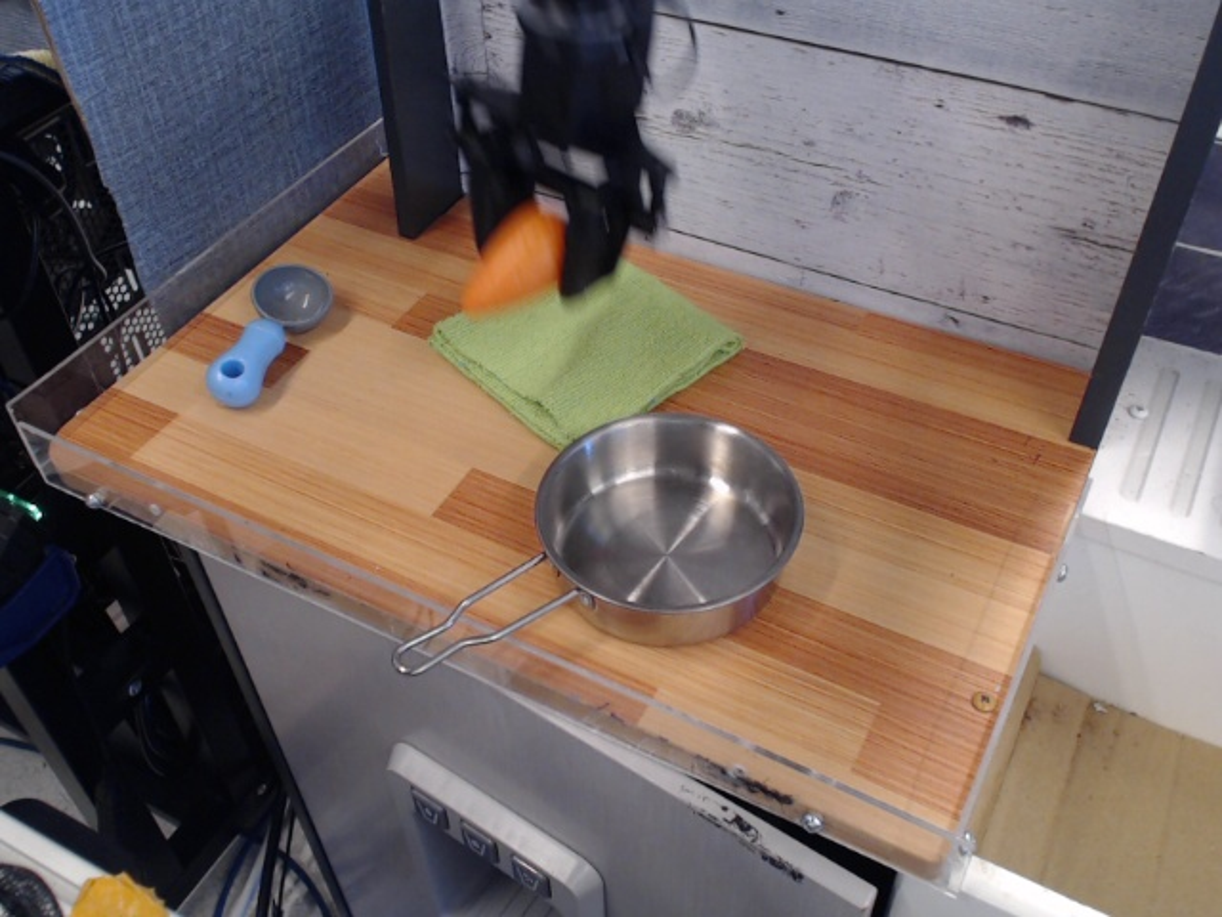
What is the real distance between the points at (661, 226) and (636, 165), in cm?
2.7
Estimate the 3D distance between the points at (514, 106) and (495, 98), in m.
0.015
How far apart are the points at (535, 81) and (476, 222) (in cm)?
7.1
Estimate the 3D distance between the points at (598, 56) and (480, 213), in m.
0.085
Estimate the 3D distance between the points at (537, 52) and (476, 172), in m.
0.060
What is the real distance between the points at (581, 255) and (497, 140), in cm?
5.7
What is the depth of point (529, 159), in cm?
44.5
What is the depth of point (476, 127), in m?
0.459
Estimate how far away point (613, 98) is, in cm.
42.9
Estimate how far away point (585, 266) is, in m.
0.442
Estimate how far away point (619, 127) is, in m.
0.434
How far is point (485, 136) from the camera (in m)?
0.446
